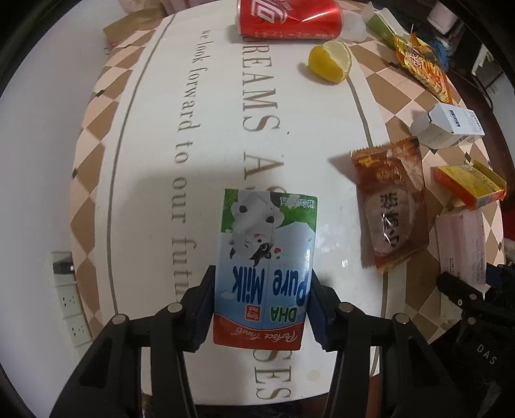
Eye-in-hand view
The milk carton: how wide?
A: 9.9 centimetres
B: 2.1 centimetres
C: 4.6 centimetres

C

What is the distance between the camera and the milk carton?
A: 4.5 centimetres
B: 2.3 centimetres
C: 8.9 centimetres

C

